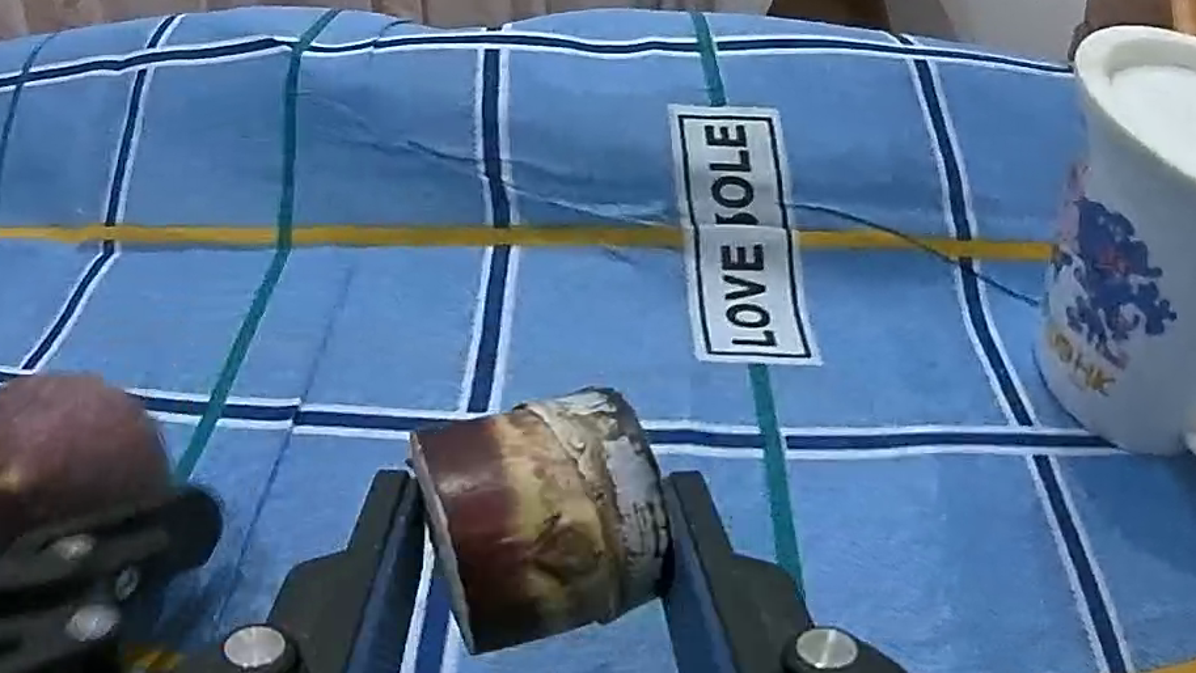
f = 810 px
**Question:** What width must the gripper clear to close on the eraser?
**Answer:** This photo doesn't show any eraser.

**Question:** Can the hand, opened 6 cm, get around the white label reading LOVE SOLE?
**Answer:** Yes

